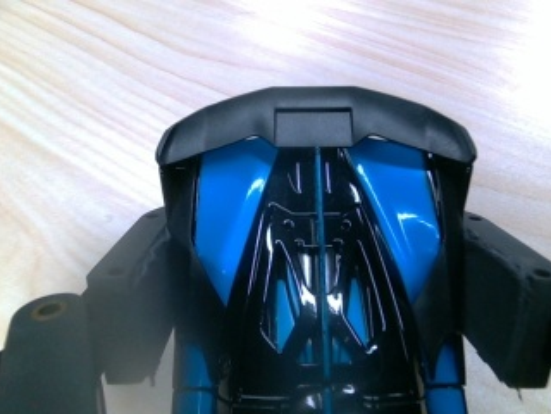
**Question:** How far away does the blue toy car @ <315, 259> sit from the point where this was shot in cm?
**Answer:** About 7.5 cm.

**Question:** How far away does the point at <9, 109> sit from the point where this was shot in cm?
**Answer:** About 17.8 cm.

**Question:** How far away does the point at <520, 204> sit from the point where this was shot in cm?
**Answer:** About 13.6 cm.

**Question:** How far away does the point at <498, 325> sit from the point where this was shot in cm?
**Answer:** About 6.9 cm.

